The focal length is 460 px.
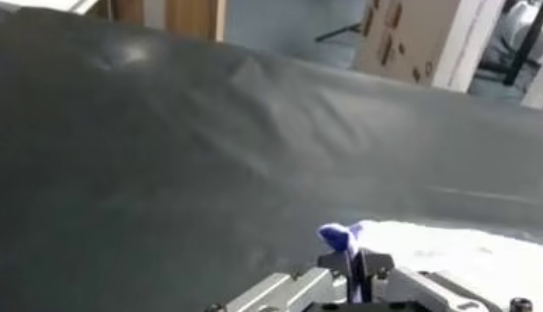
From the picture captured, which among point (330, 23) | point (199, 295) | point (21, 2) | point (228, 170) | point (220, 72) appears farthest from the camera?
point (330, 23)

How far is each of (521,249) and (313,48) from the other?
211.0cm

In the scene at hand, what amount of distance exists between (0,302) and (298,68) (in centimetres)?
31.5

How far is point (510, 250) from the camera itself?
0.298 m

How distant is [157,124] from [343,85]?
185 millimetres

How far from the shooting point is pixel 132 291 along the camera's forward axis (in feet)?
0.849

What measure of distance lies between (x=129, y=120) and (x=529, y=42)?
2314 millimetres

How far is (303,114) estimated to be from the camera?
406 mm

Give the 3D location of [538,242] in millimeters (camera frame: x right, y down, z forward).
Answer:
(202, 66, 325)

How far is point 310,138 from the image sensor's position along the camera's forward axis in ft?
1.250

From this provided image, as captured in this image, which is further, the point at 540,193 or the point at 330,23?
the point at 330,23

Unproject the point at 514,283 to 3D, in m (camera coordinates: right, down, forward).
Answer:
(0.155, 0.081, 0.276)

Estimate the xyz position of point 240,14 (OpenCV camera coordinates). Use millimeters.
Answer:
(-157, -752, 2489)

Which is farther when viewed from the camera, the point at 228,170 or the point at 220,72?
the point at 220,72

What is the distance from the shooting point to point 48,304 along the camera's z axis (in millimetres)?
248

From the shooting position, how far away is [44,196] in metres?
0.301

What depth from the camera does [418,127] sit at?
417mm

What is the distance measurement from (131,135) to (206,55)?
0.448 feet

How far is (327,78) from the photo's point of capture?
45.7cm

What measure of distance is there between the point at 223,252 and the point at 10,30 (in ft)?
0.996

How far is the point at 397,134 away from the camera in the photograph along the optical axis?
1.328ft

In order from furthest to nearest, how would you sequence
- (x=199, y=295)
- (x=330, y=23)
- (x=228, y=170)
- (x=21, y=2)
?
(x=330, y=23) → (x=21, y=2) → (x=228, y=170) → (x=199, y=295)

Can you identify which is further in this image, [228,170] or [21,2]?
[21,2]
